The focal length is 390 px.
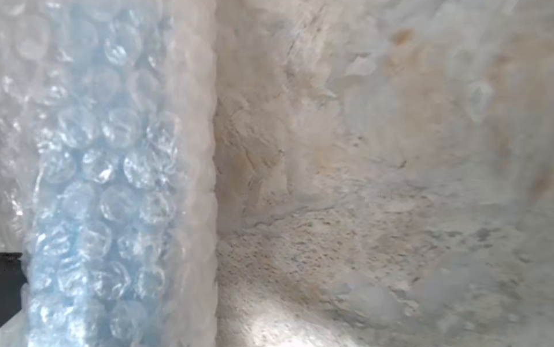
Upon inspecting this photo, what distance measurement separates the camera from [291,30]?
0.136 meters

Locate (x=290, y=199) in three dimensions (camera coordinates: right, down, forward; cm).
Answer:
(0.3, 0.9, 14.0)

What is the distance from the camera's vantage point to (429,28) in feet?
0.434

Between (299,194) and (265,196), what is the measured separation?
0.012 meters

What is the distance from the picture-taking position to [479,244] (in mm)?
135

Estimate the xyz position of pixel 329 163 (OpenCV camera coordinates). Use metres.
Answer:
(0.016, -0.003, 0.138)

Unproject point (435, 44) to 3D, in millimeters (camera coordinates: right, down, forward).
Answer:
(45, -35, 133)

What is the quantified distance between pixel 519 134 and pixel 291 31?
7.2cm

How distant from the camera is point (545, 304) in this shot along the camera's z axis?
0.441ft

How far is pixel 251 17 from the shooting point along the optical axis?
0.137 meters

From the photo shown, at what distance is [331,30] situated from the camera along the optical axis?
0.135 meters

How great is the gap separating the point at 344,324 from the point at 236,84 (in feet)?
0.283

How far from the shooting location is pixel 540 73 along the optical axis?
0.429ft

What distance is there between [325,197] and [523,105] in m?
0.059

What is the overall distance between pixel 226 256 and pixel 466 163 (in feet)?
0.266

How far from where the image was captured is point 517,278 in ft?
0.442

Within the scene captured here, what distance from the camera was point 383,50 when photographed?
134mm
